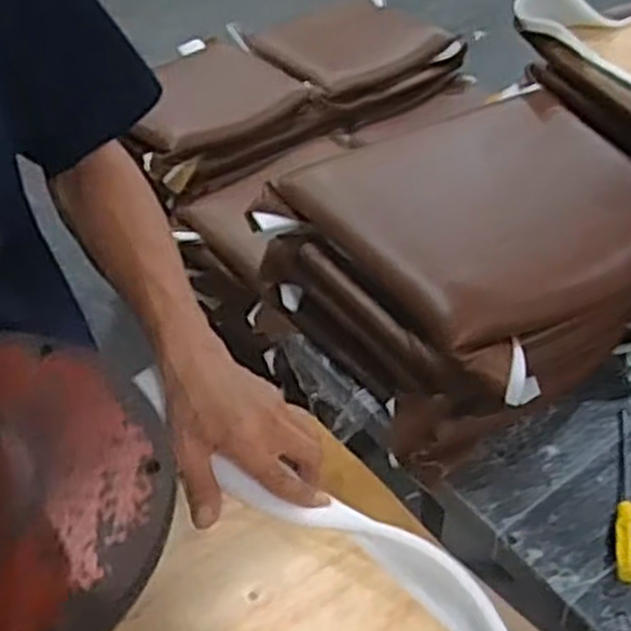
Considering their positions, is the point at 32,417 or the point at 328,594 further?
the point at 328,594

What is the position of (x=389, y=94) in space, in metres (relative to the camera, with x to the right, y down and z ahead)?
(0.217, -0.631, 2.441)

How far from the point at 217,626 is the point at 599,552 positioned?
0.642 meters

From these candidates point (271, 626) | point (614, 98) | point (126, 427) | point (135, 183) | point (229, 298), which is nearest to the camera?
point (126, 427)

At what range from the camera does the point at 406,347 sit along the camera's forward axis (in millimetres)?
1094

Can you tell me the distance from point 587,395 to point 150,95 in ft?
2.625

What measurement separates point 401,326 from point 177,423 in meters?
0.479

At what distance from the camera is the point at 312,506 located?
0.677m

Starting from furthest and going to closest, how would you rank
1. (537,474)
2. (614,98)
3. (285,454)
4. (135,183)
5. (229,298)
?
(229,298)
(614,98)
(537,474)
(135,183)
(285,454)

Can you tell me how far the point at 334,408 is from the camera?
134.0cm

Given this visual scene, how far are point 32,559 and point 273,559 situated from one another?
15.71 inches

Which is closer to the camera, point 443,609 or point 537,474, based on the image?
point 443,609

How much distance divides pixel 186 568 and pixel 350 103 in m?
1.758

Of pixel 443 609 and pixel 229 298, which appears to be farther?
pixel 229 298

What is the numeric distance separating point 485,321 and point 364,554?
41.3cm

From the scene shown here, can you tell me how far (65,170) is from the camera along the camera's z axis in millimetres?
782

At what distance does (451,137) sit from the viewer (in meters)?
1.386

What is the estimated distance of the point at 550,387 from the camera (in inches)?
49.41

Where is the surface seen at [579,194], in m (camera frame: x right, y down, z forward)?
(0.404, -0.185, 1.266)

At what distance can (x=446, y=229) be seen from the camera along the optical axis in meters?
1.399

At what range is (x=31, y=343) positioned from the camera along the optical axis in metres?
0.327

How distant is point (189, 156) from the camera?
215.1cm

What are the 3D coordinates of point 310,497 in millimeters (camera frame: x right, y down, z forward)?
(-3, 145, 678)
